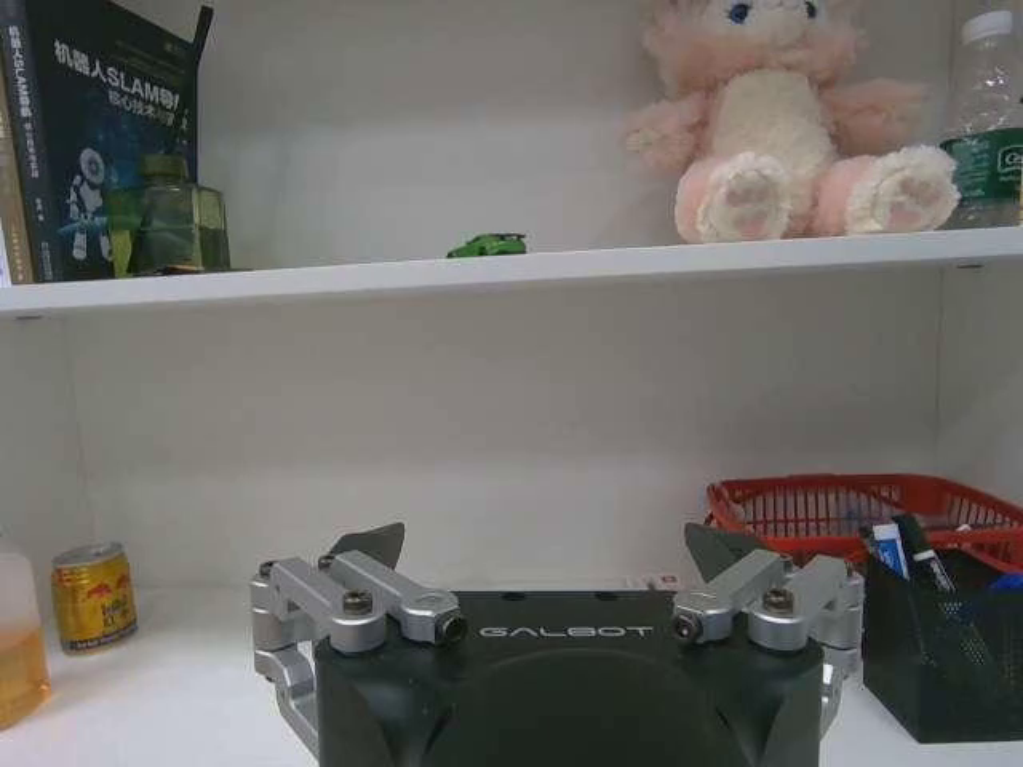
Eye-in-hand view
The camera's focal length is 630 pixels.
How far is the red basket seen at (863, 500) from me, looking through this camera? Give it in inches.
25.9 inches
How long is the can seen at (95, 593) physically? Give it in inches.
3.8 inches
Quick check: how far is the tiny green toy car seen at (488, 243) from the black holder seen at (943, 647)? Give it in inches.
16.8 inches
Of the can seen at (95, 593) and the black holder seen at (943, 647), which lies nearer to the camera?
the black holder
